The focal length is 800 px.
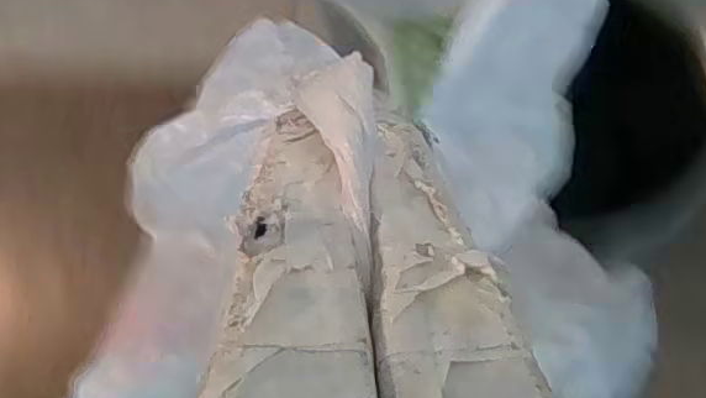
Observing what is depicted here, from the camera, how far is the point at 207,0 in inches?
37.54

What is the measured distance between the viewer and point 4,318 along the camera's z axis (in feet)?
2.990

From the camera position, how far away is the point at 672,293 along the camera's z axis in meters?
0.838

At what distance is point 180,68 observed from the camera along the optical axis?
941mm

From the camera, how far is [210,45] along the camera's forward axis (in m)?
0.924

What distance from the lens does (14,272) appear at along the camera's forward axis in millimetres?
920

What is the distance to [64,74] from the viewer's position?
3.140 ft

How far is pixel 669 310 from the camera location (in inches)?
32.81

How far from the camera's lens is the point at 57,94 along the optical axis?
3.128 ft
